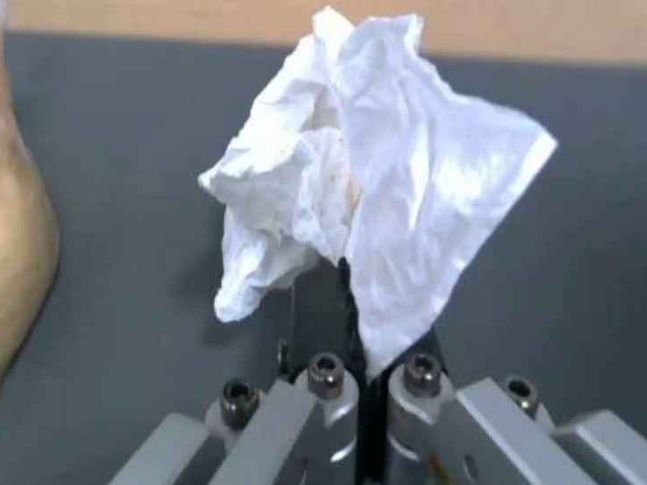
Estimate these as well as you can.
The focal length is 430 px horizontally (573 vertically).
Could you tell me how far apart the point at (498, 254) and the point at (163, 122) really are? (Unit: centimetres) 13.5 cm.
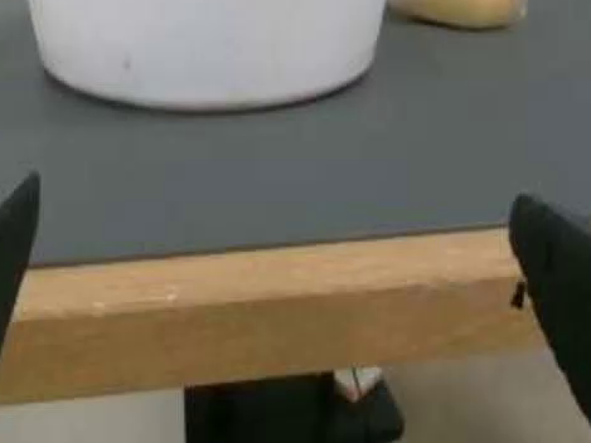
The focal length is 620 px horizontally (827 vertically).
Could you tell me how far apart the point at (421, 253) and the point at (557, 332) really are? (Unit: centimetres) 9.8 cm.
